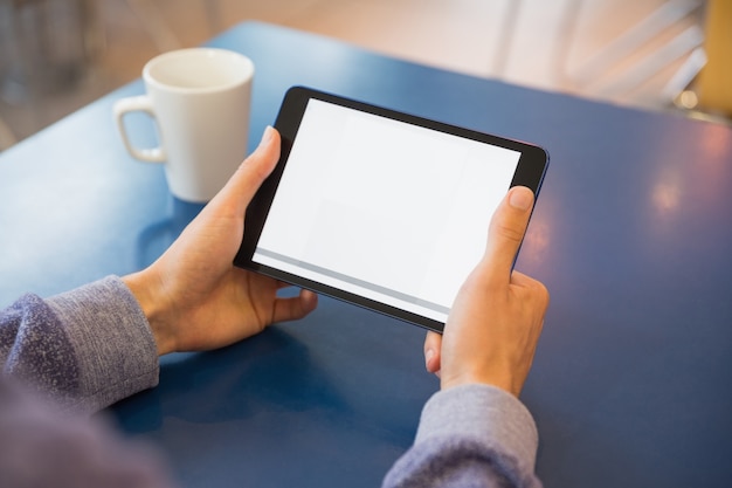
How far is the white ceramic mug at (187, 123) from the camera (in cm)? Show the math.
Endpoints: (185, 48), (185, 201)
Physical size ≈ 17.3 cm
Size in the image = 201 − 48 = 153 px
Focal length ≈ 790 px
Distance from the camera = focal length × physical size ÷ size in the image = 790 × 17.3 ÷ 153 = 89.3 cm
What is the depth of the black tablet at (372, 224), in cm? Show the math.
Endpoints: (277, 112), (538, 195)
Physical size ≈ 25.1 cm
Size in the image = √((538 − 277)² + (195 − 112)²) = 274 px
Distance from the camera = focal length × physical size ÷ size in the image = 790 × 25.1 ÷ 274 = 72.4 cm
